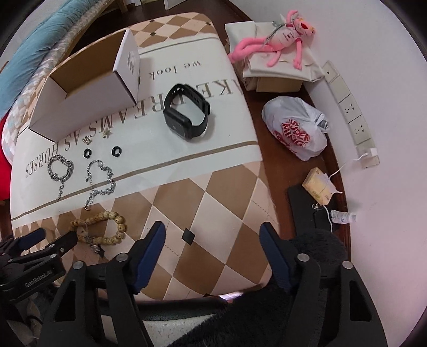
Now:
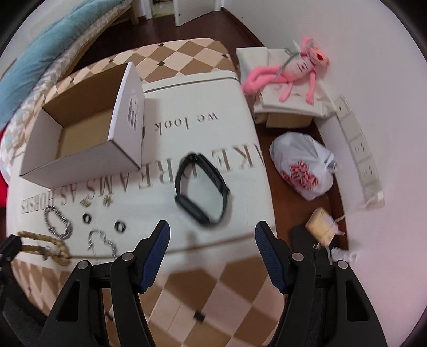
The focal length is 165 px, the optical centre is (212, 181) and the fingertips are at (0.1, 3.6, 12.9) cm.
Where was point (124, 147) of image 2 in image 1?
[125, 80]
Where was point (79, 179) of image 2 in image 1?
[82, 124]
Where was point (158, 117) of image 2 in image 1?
[151, 68]
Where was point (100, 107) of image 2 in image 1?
[100, 71]
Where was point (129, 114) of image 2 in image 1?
[128, 61]
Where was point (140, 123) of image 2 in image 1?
[137, 73]
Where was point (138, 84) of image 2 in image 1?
[135, 46]
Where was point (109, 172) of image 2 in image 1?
[109, 111]
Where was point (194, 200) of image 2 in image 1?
[179, 112]
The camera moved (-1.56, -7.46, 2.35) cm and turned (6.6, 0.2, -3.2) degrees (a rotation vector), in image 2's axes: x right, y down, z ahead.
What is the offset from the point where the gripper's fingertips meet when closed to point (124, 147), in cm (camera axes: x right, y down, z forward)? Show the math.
Same point in image 1: (125, 80)
Lens distortion: too large to triangulate
Depth by eye ≈ 13.5 cm
Right of the camera ≈ -8.1 cm
Down from the camera ≈ -3.2 cm
Offset = (right, down, depth) − fingertips = (-8.1, -3.2, 13.5) − (0.1, 3.6, 12.9) = (-8.2, -6.8, 0.6) cm
Between the fingers? no
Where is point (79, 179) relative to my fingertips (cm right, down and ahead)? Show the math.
Same point in image 1: (82, 124)
Lens distortion: too large to triangulate
Depth by eye ≈ 16.3 cm
Right of the camera ≈ -17.3 cm
Down from the camera ≈ -0.3 cm
Offset = (right, down, depth) − fingertips = (-17.3, -0.3, 16.3) − (0.1, 3.6, 12.9) = (-17.4, -3.9, 3.4) cm
Between the fingers? no
